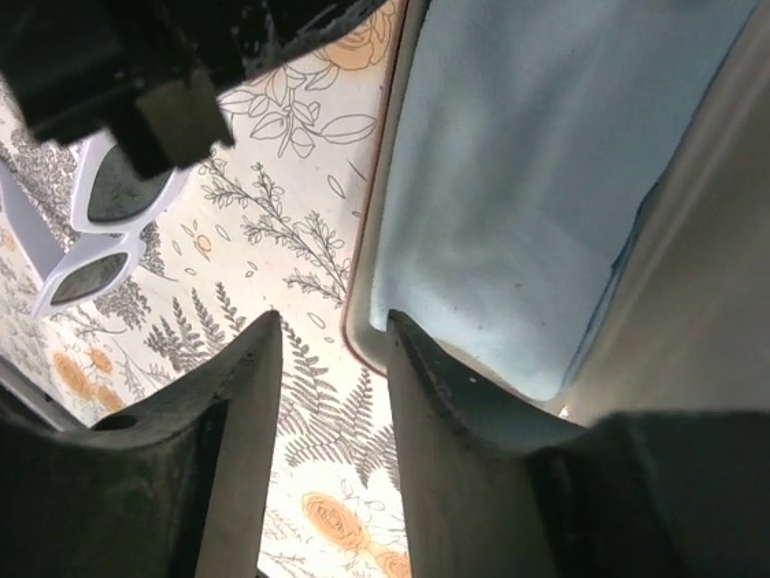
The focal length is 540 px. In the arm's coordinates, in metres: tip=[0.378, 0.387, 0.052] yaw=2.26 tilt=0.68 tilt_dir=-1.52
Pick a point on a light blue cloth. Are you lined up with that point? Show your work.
Light blue cloth: at (576, 37)
Spot straight below the gripper: (390, 271)
Error right in the image ≈ 0.044 m
Error up in the image ≈ 0.074 m
Image right, in the arm's axes = (cos(yaw), sin(yaw)) = (cos(2.26), sin(2.26)) = (-0.636, 0.772)
Image up, in the arm's axes = (-sin(yaw), cos(yaw)) = (-0.772, -0.636)
Move = error right × image right + error up × image up = 0.044 × (-0.636, 0.772) + 0.074 × (-0.772, -0.636) = (-0.085, -0.013) m
Target = tip + move = (0.378, 0.387) + (-0.085, -0.013) = (0.293, 0.374) m
Length of the move = √((-0.085)² + (-0.013)²) = 0.086 m
Lined up (within 0.02 m)? 0.086 ≥ 0.02, so no
